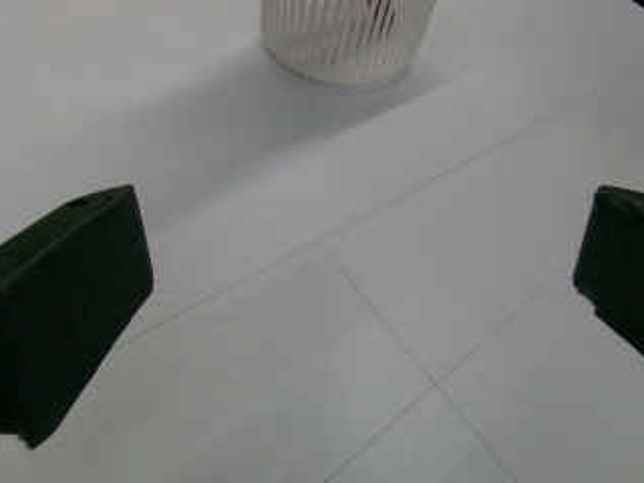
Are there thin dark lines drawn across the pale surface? Yes, there are.
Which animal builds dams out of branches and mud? Beavers build dams out of branches and mud.
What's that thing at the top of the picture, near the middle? A white slatted basket
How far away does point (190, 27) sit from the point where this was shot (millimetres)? 322
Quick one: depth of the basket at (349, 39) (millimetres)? 279
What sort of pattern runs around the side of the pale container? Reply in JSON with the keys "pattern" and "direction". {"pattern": "slats with narrow gaps", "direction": "roughly vertical"}
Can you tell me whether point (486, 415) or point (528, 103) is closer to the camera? point (486, 415)
